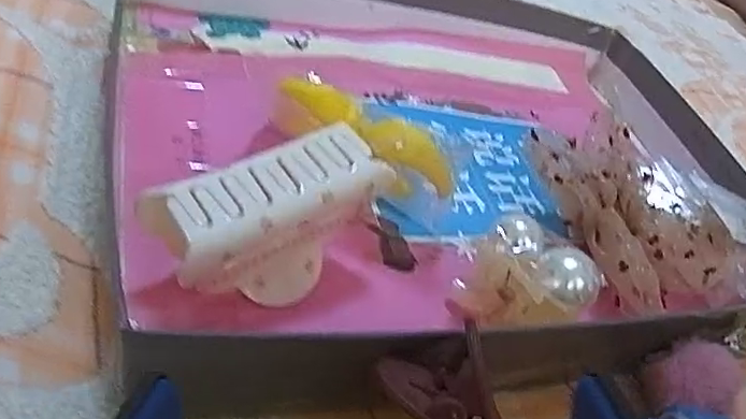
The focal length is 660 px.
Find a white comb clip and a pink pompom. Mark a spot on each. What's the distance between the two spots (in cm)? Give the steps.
White comb clip: pixel (250, 226), depth: about 17.6 cm
Pink pompom: pixel (692, 376), depth: about 20.4 cm
Difference across the image: about 15.1 cm
Depth difference = 20.4 - 17.6 = 2.8 cm
Distance = sqrt(difference across the image^2 + depth difference^2) = sqrt(15.1^2 + 2.8^2) = 15.4 cm
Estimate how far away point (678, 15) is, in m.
0.66
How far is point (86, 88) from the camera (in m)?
0.25
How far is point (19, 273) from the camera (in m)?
0.18
